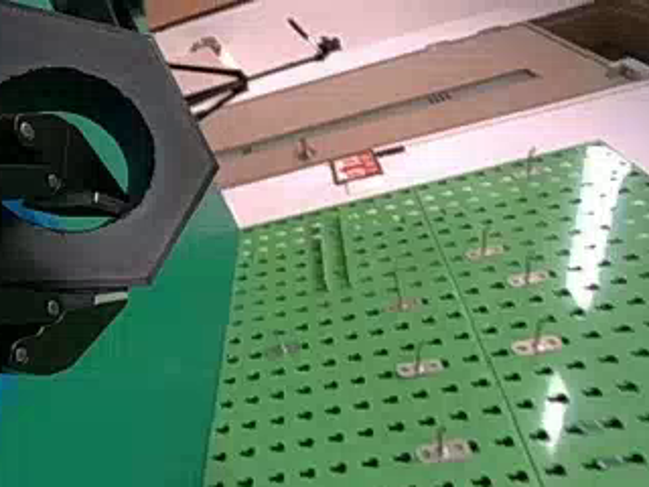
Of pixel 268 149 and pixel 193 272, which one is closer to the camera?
pixel 193 272

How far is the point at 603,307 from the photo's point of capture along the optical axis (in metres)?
0.781

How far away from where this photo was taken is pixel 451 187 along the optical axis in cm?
114.9

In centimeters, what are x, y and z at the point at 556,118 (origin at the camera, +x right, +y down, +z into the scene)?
(79.0, -42.6, 152.5)

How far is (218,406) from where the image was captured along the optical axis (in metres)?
0.798

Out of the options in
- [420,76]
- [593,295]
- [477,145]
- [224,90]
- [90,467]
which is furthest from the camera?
[420,76]

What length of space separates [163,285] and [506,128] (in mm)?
1310

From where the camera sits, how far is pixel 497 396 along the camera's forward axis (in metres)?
0.694

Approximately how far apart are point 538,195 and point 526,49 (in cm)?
143.3

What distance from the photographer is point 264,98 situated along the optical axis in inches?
95.41

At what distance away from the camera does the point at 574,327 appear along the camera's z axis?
29.80 inches

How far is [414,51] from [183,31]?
1.486 metres

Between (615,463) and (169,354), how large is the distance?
25.60 inches

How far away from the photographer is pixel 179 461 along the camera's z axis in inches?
25.15

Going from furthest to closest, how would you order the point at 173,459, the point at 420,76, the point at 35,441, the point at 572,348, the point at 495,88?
the point at 420,76 → the point at 495,88 → the point at 572,348 → the point at 173,459 → the point at 35,441

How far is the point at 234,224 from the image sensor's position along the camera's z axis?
1.207 meters

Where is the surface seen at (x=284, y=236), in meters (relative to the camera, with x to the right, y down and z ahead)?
(-0.106, -0.019, 1.167)

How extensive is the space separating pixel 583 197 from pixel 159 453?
3.236ft

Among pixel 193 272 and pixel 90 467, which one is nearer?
pixel 90 467

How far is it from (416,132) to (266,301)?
102.2 cm

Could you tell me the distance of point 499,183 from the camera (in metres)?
1.112

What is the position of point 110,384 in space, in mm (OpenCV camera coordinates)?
(-264, 174, 523)

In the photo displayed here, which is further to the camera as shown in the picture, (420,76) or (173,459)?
(420,76)
